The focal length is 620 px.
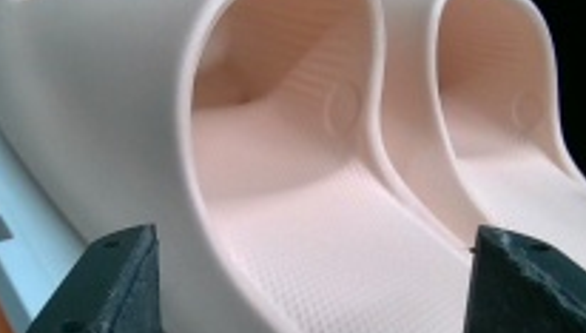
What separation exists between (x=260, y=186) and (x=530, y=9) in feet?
0.449

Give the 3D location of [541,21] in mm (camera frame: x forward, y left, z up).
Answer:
(253, -97, 56)

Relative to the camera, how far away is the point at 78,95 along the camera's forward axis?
166 millimetres

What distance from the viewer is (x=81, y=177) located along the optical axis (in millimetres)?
164

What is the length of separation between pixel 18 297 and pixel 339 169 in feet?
0.333

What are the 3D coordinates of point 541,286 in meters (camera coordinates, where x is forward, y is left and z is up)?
(0.082, -0.033, -0.016)

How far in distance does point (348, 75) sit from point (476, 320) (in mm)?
120

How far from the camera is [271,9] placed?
217 mm

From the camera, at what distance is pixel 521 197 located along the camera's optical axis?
229mm

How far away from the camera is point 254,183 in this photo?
0.601ft

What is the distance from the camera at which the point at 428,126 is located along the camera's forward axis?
0.699 ft

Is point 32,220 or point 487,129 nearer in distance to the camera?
point 32,220

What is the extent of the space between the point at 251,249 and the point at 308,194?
0.123 feet

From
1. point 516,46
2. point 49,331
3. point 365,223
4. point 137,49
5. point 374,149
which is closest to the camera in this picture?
point 49,331

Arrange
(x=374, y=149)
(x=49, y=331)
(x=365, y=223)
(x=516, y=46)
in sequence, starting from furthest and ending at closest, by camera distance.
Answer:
(x=516, y=46)
(x=374, y=149)
(x=365, y=223)
(x=49, y=331)

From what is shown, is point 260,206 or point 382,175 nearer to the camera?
point 260,206

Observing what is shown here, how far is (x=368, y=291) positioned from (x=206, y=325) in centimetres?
4.0

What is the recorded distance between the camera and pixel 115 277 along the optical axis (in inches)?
2.69

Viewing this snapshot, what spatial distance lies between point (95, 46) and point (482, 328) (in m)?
0.122

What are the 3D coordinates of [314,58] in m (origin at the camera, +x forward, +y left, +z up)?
(0.213, -0.007, 0.036)

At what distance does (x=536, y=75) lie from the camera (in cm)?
26.5

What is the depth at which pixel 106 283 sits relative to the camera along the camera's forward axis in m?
0.067
